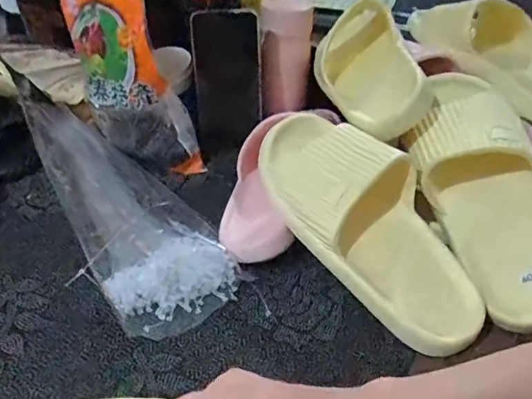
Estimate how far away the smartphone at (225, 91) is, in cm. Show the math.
Edge pixels: (222, 10), (232, 148)
Physical size across the line of sight ≈ 16.7 cm
Size in pixels = √((232 − 222)² + (148 − 10)²) = 138 px
Focal length ≈ 510 px
Distance = focal length × physical size / size in pixels = 510 × 16.7 / 138 = 61.7 cm
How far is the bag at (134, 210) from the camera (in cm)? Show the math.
Edge pixels: (30, 95), (165, 338)
Physical size across the line of sight ≈ 30.3 cm
Size in pixels = √((165 − 30)² + (338 − 95)²) = 278 px
Distance = focal length × physical size / size in pixels = 510 × 30.3 / 278 = 55.6 cm
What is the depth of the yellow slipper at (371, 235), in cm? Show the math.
Edge pixels: (277, 123), (482, 329)
Physical size across the line of sight ≈ 26.0 cm
Size in pixels = √((482 − 277)² + (329 − 123)²) = 291 px
Distance = focal length × physical size / size in pixels = 510 × 26.0 / 291 = 45.6 cm
